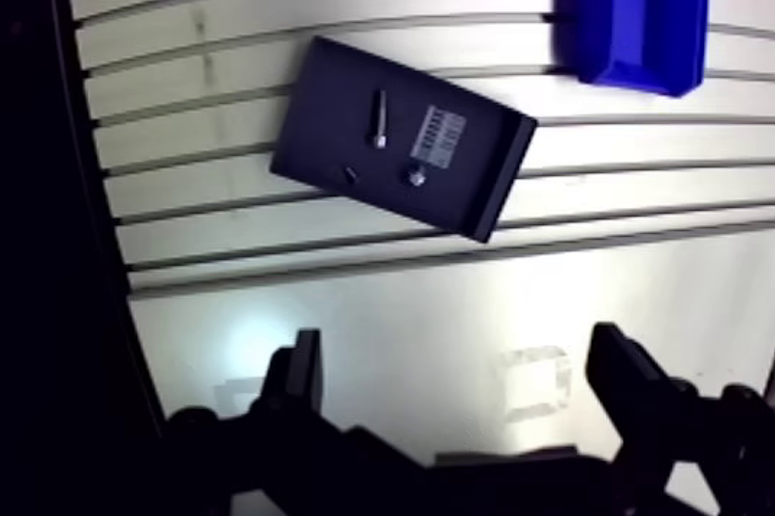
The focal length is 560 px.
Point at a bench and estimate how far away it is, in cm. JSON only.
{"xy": [401, 310], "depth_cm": 55.2}
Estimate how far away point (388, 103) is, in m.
0.474
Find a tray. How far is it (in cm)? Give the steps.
Position in the image: (328, 101)
Endpoints: (288, 101), (515, 180)
Apparent size = sqrt((515 - 288)^2 + (180 - 101)^2) = 240 px
Actual size ≈ 21.2 cm
Distance = focal length * actual size / apparent size = 560 * 21.2 / 240 = 49.5 cm
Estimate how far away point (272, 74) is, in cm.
46.5
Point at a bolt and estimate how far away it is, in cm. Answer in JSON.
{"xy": [380, 119], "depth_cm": 47.0}
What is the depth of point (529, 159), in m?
0.505
